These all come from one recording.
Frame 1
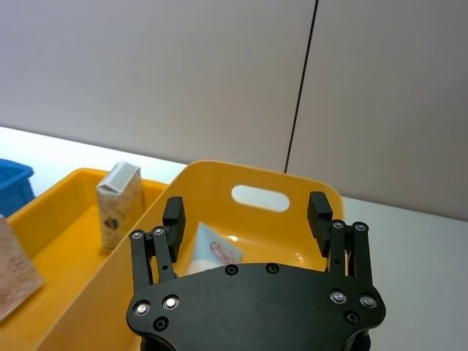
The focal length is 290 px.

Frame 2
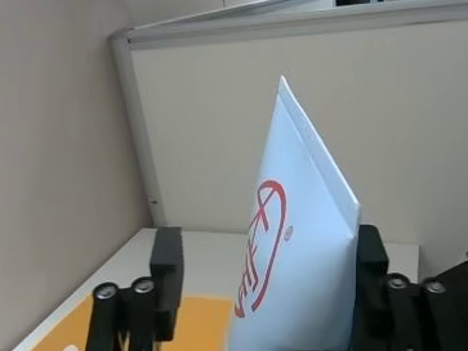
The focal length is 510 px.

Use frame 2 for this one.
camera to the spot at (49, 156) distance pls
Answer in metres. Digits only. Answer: 0.683
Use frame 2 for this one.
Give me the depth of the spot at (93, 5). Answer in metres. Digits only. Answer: 0.749
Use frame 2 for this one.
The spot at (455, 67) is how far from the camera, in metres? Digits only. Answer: 0.656
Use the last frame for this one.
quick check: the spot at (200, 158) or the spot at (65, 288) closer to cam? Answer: spot at (65, 288)
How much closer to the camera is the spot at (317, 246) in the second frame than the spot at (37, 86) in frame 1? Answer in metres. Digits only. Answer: 0.391
